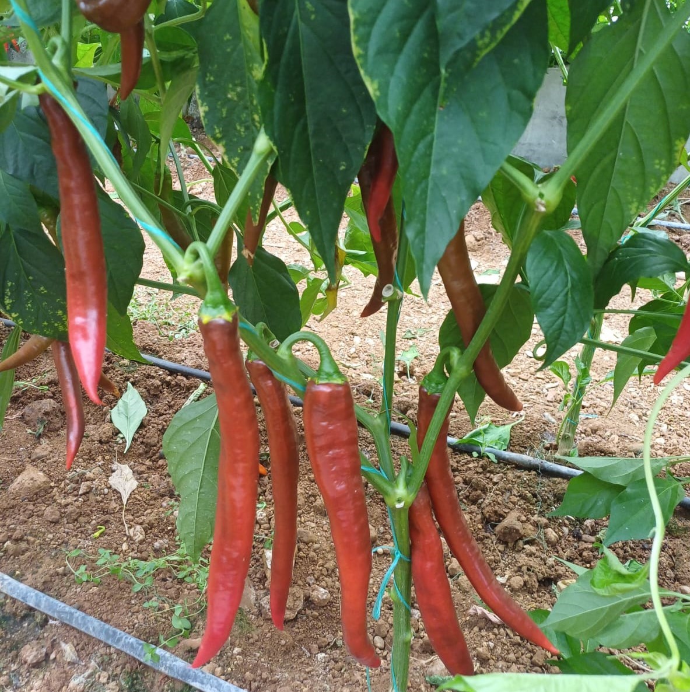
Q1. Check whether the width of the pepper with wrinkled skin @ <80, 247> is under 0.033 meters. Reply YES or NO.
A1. YES

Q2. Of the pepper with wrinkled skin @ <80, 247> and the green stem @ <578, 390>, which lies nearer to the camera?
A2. The pepper with wrinkled skin

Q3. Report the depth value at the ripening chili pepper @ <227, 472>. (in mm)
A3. 383 millimeters

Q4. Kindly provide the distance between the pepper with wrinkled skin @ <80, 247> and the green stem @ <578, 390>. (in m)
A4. 0.440 meters

